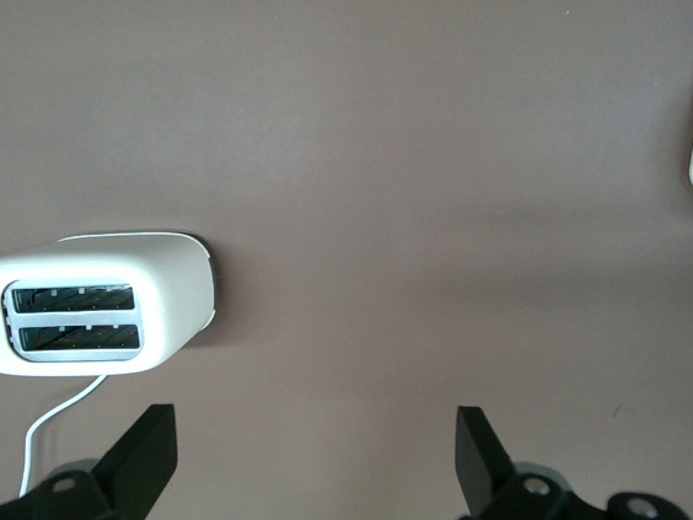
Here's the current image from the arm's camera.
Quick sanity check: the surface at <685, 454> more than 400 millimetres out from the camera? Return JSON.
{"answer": true}
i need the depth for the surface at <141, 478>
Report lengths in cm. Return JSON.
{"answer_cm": 12.7}
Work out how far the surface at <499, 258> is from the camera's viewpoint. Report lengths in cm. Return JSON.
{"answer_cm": 61.1}
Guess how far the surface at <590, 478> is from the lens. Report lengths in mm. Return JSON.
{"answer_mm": 662}
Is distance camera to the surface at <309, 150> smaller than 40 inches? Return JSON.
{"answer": true}
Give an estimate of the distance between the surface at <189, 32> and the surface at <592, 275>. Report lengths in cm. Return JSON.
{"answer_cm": 59.0}
